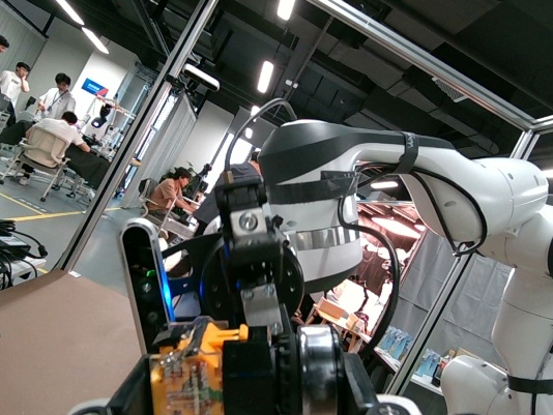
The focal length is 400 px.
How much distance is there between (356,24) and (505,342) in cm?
109.3

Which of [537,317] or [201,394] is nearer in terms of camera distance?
[201,394]

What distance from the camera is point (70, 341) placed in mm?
909

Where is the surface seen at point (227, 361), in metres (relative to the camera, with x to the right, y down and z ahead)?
(-0.017, 0.052, 0.134)

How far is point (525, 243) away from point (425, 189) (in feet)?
0.530

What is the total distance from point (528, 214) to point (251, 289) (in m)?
0.463

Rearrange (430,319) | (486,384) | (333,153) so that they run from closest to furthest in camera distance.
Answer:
1. (333,153)
2. (486,384)
3. (430,319)

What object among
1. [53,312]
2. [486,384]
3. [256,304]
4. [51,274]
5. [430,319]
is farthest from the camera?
[430,319]

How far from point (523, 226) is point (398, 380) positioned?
1.167m

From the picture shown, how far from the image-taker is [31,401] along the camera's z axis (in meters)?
0.664

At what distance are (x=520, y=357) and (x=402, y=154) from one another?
0.397m

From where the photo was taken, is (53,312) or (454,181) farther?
(53,312)

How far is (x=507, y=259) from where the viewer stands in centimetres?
55.8

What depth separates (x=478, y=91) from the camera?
1339mm

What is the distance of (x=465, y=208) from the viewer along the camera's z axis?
48.6 centimetres

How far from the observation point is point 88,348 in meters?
0.917

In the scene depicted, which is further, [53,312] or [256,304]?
[53,312]

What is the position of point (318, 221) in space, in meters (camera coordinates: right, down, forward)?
(0.040, 0.014, 0.387)

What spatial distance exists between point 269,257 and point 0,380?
0.735 m

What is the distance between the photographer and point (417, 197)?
0.520 meters

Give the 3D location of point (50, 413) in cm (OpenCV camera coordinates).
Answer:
(-38.0, 34.6, 65.9)

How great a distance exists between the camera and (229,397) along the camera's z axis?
0.433 ft

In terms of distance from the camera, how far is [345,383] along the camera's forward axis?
13.2 centimetres
